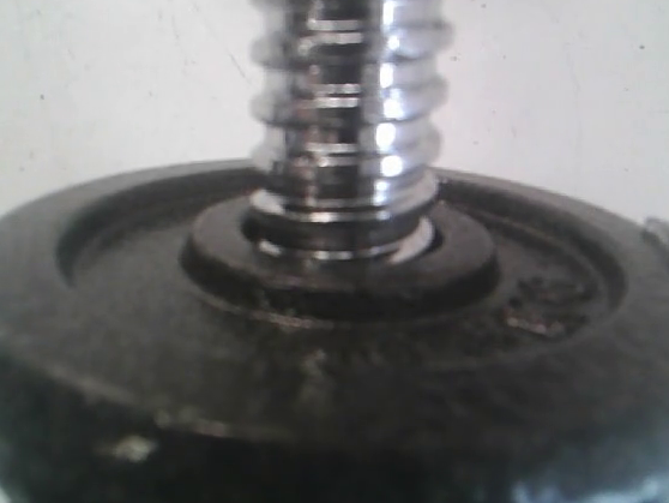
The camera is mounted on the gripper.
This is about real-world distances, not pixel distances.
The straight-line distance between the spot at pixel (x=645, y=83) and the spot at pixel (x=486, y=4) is 2.3 inches.
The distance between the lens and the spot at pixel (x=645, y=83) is 7.4 inches.
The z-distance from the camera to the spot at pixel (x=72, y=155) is 6.4 inches.
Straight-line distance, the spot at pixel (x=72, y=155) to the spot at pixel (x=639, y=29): 6.9 inches.
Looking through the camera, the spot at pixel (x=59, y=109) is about 6.4 inches away.
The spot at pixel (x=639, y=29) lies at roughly 7.3 inches from the camera.
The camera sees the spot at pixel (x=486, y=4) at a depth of 7.0 inches.
